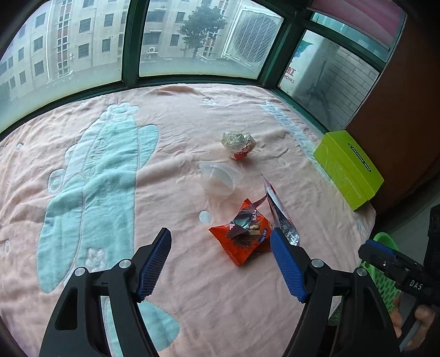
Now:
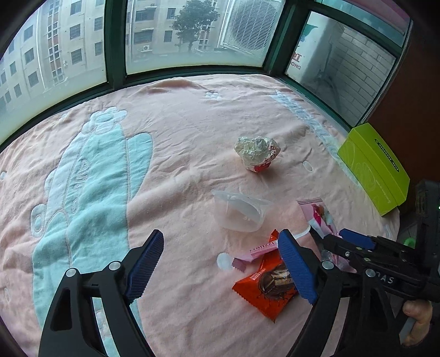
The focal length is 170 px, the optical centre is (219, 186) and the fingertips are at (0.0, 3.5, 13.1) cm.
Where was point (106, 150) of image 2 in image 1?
[121, 134]
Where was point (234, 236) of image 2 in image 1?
[214, 199]
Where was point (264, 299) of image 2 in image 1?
[233, 245]
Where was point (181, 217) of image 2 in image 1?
[176, 183]
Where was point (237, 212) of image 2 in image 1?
[217, 180]
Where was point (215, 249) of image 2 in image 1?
[199, 207]
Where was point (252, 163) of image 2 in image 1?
[232, 151]
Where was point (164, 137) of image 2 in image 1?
[168, 129]
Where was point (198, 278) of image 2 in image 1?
[184, 226]
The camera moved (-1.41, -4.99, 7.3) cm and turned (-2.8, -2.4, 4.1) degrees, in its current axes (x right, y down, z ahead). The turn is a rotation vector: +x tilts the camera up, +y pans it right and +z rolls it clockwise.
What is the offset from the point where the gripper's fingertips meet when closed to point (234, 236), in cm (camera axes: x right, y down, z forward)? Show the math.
In image 1: (214, 199)
Lens distortion: small
Corrected for the turn = (214, 199) rotated by (2.8, 2.4, -4.1) degrees = (222, 191)
Parallax in y = 191 − 236 = -45 px
Pixels from centre = 191 − 186 = 5 px
Depth = (focal length × move down − pixels from centre × move ahead) / parallax = (170 × (-4.99) − 5 × 7.3) / (-45) = (-848.3 − 36.5) / (-45) = -884.8 / (-45) = 19.7 cm
Right of the camera ≈ 1.7 cm
Down from the camera ≈ 6.0 cm
Offset = (right, down, depth) − fingertips = (1.7, 6.0, 19.7) − (0.0, 3.5, 13.1) = (1.7, 2.5, 6.6) cm
Between the fingers? no
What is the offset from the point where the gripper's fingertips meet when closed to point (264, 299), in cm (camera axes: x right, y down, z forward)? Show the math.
In image 1: (233, 245)
Lens distortion: too large to triangulate
Estimated depth ≈ 13.2 cm
Right of the camera ≈ 4.3 cm
Down from the camera ≈ 10.8 cm
Offset = (right, down, depth) − fingertips = (4.3, 10.8, 13.2) − (0.0, 3.5, 13.1) = (4.3, 7.3, 0.1) cm
Between the fingers? no
